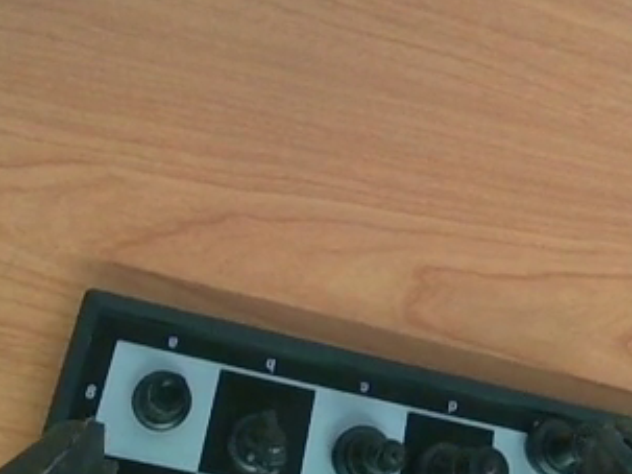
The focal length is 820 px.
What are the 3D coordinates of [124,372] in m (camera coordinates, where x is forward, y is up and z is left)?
(0.251, -0.041, 0.058)

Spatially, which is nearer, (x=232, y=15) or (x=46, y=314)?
(x=46, y=314)

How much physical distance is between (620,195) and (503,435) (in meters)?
0.12

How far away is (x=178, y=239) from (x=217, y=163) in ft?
0.10

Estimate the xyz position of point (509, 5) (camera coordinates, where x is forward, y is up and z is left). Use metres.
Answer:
(0.354, 0.103, -0.086)

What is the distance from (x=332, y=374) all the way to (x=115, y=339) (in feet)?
0.23

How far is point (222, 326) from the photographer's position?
26.3 cm

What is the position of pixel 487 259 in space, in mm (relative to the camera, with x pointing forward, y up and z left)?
(315, -9, -66)

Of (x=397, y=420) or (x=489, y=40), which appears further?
(x=489, y=40)

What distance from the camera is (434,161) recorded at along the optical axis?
32.1cm

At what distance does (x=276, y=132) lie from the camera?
12.04 inches

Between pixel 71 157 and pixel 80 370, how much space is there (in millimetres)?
76

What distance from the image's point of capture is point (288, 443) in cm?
25.8

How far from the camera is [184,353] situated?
25.8 centimetres

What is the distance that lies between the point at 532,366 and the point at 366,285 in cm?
7.1

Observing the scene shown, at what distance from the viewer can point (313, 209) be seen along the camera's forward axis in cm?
30.1

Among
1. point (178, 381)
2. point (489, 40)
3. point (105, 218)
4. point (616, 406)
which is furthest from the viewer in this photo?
point (489, 40)

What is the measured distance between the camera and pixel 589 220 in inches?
13.10

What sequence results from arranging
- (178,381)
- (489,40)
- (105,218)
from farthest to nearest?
(489,40), (105,218), (178,381)

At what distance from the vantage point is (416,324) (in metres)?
0.30

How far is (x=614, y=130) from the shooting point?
35.0cm
